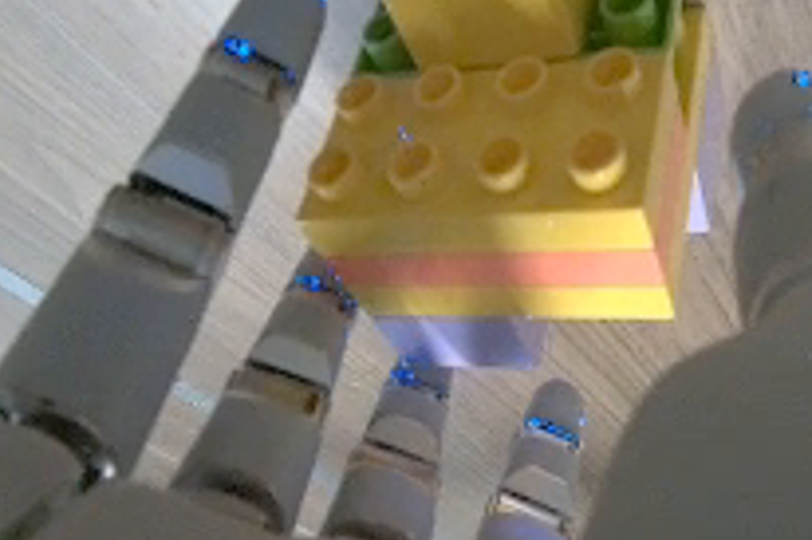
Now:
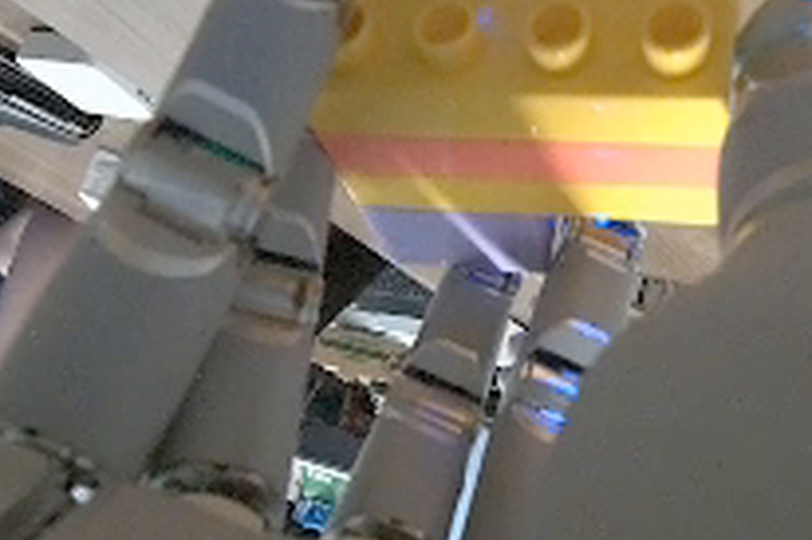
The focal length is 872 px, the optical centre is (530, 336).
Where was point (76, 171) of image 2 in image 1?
out of view
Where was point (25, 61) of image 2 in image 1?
out of view
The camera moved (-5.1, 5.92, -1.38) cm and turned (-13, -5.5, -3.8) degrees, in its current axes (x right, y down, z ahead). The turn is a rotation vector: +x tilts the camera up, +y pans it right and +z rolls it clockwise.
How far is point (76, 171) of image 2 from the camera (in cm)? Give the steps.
Same point in image 1: out of view, so can't triangulate
Depth ≈ 101.0 cm
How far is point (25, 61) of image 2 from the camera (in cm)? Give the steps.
Same point in image 1: out of view, so can't triangulate
Depth ≈ 69.6 cm
